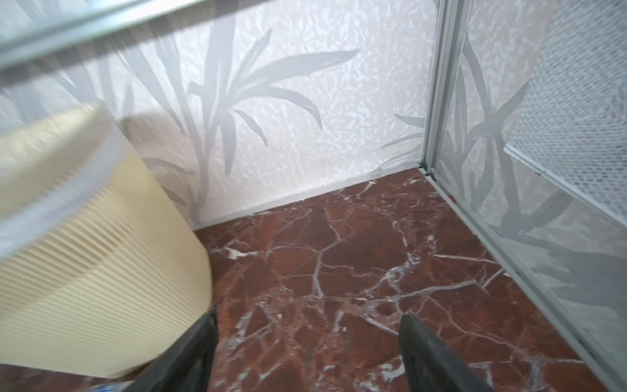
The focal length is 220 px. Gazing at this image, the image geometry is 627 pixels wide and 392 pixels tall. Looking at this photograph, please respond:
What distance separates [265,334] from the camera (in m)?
0.34

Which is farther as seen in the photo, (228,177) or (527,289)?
(228,177)

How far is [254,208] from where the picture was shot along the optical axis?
559 mm

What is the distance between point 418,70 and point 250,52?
318mm

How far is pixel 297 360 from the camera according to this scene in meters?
0.30

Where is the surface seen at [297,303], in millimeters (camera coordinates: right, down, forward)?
(-14, 161, 358)

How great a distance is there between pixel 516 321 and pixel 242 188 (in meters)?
0.52

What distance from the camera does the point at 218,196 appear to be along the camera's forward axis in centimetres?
54.4

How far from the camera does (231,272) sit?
1.412ft

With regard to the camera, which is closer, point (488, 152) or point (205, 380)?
point (205, 380)

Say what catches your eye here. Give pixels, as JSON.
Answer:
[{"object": "white wire mesh basket", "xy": [576, 118]}]

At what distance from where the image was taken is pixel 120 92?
1.270 ft

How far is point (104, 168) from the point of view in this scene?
0.23 meters

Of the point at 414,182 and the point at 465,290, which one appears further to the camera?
the point at 414,182

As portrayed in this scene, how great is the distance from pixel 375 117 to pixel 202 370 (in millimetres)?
489

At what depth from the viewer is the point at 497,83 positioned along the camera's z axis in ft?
1.08

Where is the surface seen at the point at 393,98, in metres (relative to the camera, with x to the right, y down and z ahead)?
(0.182, -0.192, 0.457)

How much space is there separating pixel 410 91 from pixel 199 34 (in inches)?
15.73
